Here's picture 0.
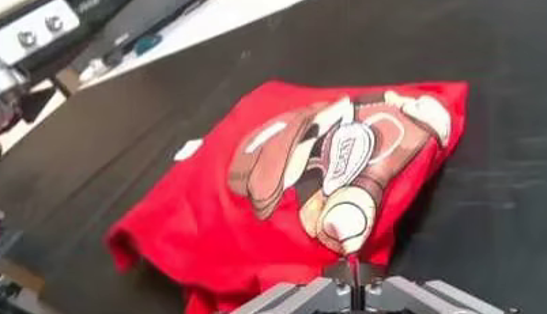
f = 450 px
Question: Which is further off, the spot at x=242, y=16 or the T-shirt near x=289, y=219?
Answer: the spot at x=242, y=16

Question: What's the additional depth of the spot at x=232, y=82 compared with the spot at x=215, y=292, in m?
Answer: 0.385 metres

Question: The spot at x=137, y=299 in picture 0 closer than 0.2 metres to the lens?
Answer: nope

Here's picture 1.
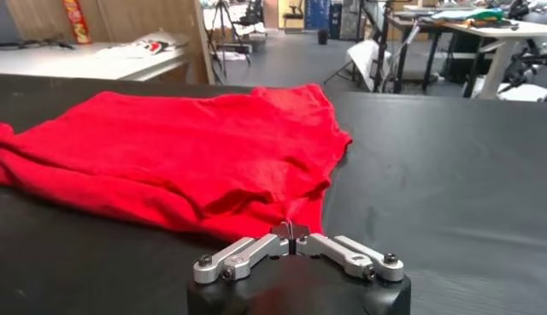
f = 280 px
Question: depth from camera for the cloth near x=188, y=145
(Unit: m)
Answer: 0.393 metres

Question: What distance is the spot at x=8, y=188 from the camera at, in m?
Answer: 0.333 metres

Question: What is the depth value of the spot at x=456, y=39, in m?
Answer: 3.184 metres

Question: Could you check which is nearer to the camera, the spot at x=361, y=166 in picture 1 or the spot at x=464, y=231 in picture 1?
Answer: the spot at x=464, y=231 in picture 1

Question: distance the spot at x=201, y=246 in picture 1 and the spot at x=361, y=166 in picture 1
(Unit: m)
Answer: 0.208 metres

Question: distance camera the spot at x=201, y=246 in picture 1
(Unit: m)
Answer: 0.253 metres

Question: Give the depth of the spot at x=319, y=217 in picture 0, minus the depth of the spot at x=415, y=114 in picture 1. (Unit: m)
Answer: -0.221 metres

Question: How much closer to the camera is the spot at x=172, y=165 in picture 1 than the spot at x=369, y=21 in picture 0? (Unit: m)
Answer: 0.176 metres

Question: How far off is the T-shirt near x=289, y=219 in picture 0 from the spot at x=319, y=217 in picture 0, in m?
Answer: 0.017 metres

